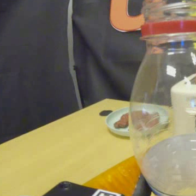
From this vantage point, how far off is the bottle at pixel (185, 114)?
a: 7.3 cm
b: 1.8 cm
c: 15.0 cm
d: 3.6 cm
a
From this vantage point, how far off is the orange coaster at pixel (114, 179)?
a: 11.1 cm
b: 78.6 cm
c: 21.3 cm
d: 40.9 cm
a
From this vantage point, how far off is the surface at (73, 35)?
a: 30.1 cm
b: 57.9 cm
c: 111.5 cm
d: 15.6 cm
c
From this vantage point, how far off is the surface at (51, 125)?
a: 144.5 cm
b: 269.8 cm
c: 41.5 cm
d: 77.4 cm
d
From this vantage point, how far off is the surface at (187, 37)?
a: 3.9 cm
b: 7.2 cm
b
From this vantage point, how far off is the surface at (111, 22)?
a: 44.3 cm
b: 177.0 cm
c: 22.2 cm
d: 88.6 cm
d
Work out how far the bottle at pixel (185, 114) is from the orange coaster at pixel (114, 179).
a: 13.7 cm
b: 7.3 cm
c: 2.1 cm
d: 3.9 cm
b
